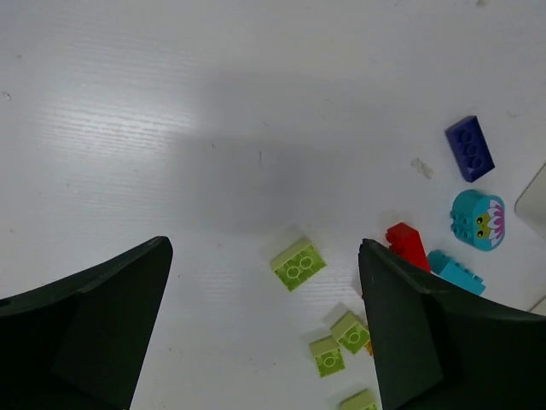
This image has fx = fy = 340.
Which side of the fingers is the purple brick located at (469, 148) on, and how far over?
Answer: Right: 212 mm
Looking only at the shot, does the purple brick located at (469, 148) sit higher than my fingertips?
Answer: Yes
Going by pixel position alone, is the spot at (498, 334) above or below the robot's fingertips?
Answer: Below
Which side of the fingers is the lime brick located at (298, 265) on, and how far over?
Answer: Right: 30 mm
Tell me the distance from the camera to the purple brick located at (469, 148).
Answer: 351 mm
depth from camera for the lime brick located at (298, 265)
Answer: 333 mm
